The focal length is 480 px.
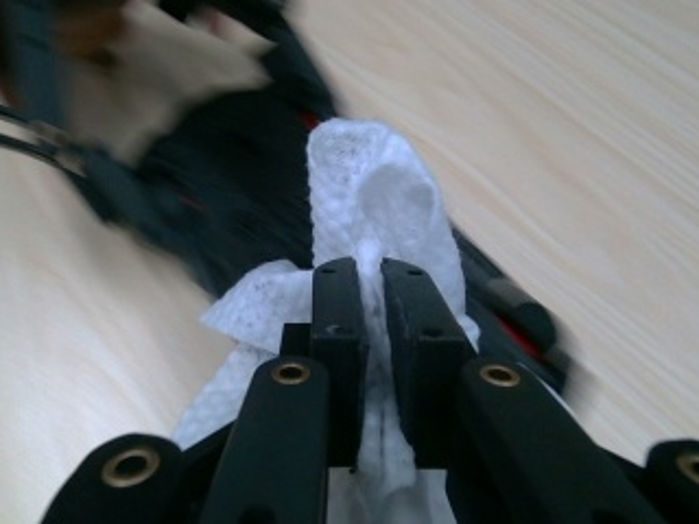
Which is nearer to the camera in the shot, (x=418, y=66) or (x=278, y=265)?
(x=278, y=265)

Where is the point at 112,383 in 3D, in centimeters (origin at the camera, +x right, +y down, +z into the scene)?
(-7.0, 3.6, 13.5)

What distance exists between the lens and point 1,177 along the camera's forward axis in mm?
170

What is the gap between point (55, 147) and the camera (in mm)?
121

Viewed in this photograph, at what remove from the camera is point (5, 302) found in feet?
0.474

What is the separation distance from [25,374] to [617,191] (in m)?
0.221

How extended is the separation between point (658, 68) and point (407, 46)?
12.6cm

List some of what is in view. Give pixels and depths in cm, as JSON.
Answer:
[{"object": "white wipe", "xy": [381, 206], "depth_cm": 11.1}]

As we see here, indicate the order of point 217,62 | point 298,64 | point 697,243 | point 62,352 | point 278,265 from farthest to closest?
point 217,62 → point 697,243 → point 298,64 → point 62,352 → point 278,265

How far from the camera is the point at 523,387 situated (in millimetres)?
65

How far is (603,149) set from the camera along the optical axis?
0.685 feet

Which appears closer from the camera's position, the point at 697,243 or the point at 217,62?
the point at 697,243

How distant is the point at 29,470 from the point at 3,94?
104mm

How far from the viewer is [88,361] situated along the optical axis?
138mm

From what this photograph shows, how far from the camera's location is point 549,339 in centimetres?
9.8

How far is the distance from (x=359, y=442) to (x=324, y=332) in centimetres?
1.8

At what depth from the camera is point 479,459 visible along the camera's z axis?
63mm

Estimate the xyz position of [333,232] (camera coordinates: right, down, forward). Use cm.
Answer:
(-0.4, -0.7, 10.9)
